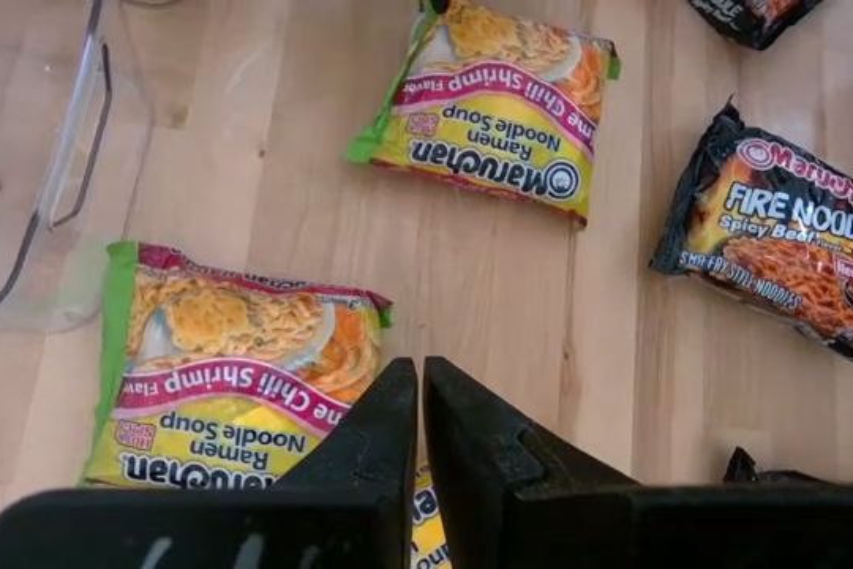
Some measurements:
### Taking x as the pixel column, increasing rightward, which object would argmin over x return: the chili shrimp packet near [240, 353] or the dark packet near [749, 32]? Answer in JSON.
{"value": "the chili shrimp packet"}

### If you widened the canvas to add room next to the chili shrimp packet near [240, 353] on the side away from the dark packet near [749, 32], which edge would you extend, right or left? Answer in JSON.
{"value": "left"}

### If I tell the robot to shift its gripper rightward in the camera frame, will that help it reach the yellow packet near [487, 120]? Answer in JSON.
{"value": "yes"}

